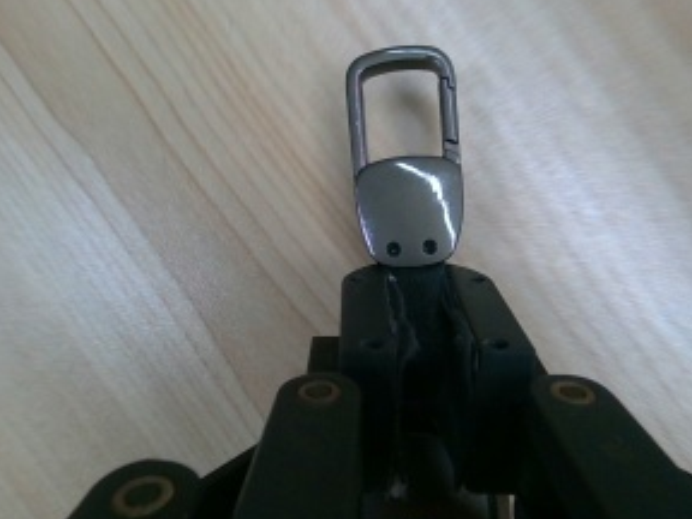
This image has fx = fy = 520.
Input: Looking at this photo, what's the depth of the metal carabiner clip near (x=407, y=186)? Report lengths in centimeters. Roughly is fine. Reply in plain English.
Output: In camera coordinates, the metal carabiner clip near (x=407, y=186) has a depth of 9 cm.
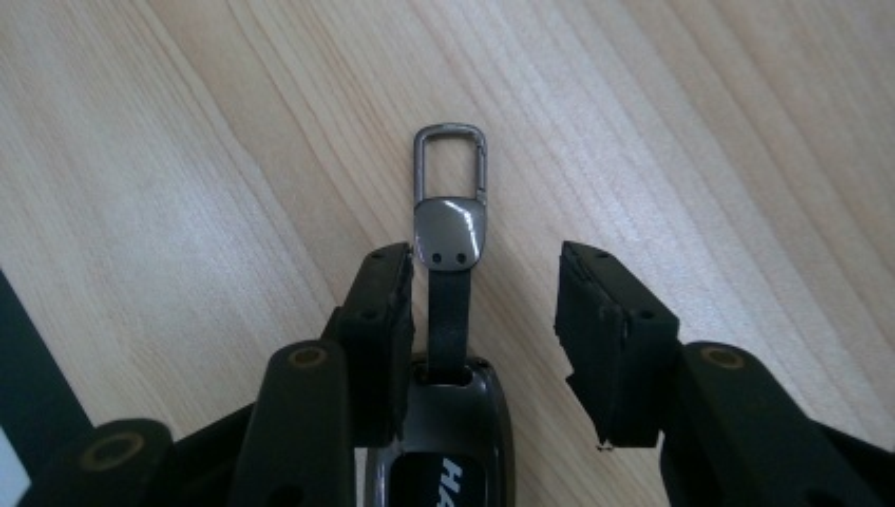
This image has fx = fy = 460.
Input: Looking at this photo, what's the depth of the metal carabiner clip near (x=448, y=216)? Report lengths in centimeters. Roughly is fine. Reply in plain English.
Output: In camera coordinates, the metal carabiner clip near (x=448, y=216) has a depth of 13 cm.
